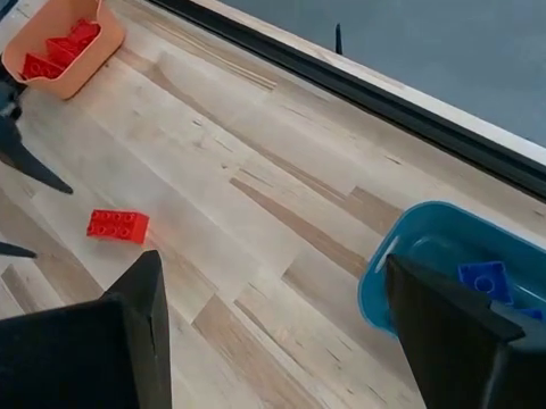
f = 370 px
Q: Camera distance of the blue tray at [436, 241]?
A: 305 mm.
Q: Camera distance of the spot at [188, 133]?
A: 441 mm.
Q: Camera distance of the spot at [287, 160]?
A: 384 mm.
